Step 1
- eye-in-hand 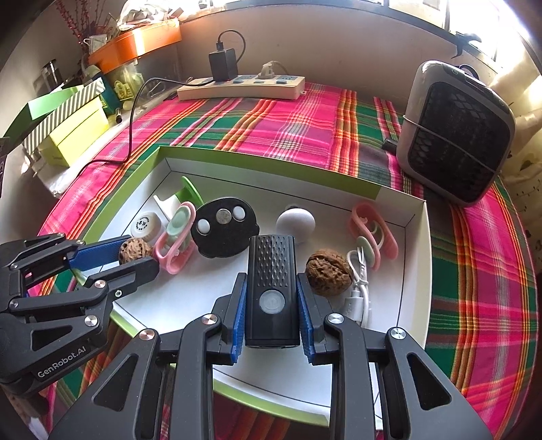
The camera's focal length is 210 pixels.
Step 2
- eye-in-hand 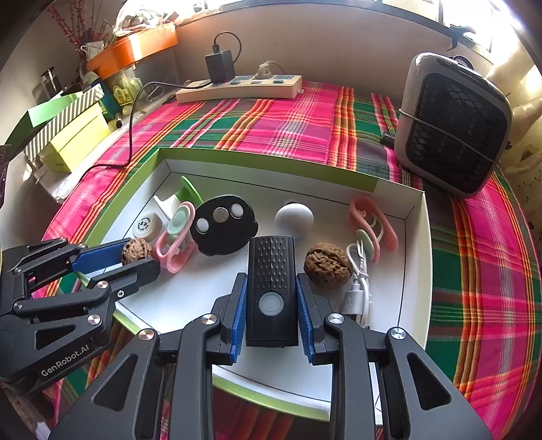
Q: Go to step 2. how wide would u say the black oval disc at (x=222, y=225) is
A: 1.8 inches
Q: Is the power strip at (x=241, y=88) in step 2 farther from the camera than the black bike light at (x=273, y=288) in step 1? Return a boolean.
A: True
